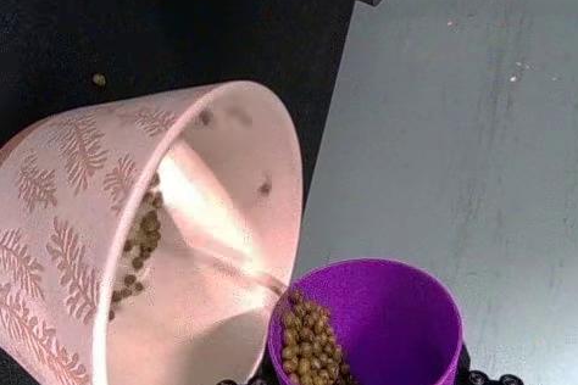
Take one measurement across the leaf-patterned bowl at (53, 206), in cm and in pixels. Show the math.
Physical span ≈ 11.9 cm
Opposite edges: (32, 376), (273, 95)
Span in pixels = √((273 − 32)² + (376 − 95)²) = 370 px
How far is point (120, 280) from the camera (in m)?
0.218
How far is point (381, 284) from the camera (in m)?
0.159
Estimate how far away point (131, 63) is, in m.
0.220
